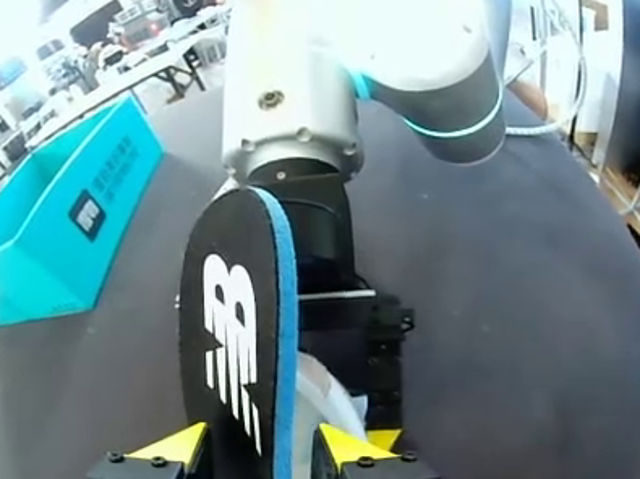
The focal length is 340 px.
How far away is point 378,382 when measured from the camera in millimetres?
177

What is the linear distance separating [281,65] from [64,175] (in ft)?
1.042

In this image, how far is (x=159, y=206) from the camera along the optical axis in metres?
0.465

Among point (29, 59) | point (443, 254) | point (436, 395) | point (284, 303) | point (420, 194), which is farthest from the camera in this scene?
point (29, 59)

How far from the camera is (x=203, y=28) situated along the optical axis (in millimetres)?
2983

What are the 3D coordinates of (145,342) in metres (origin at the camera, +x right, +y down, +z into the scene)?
(-0.174, 0.100, 0.300)

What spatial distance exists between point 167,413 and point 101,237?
270 mm

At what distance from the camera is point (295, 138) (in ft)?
0.640

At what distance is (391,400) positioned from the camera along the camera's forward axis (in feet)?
0.567

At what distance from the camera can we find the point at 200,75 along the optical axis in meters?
2.084

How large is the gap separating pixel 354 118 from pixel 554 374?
238mm

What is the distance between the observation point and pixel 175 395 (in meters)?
0.253

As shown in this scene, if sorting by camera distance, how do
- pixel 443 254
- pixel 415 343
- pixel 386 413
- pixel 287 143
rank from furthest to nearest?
1. pixel 443 254
2. pixel 415 343
3. pixel 287 143
4. pixel 386 413

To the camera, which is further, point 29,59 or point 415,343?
point 29,59

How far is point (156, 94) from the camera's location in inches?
100.19

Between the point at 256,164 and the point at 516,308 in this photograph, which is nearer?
the point at 256,164

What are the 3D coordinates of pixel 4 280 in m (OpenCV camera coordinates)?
(-0.389, 0.033, 0.291)

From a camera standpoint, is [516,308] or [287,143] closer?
[287,143]

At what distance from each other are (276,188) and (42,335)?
408mm

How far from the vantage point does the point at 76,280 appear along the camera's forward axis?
0.333 m

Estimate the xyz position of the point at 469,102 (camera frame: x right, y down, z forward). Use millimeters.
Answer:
(108, -100, 216)

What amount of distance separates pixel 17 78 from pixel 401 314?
6.082 meters

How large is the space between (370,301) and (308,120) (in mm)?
109
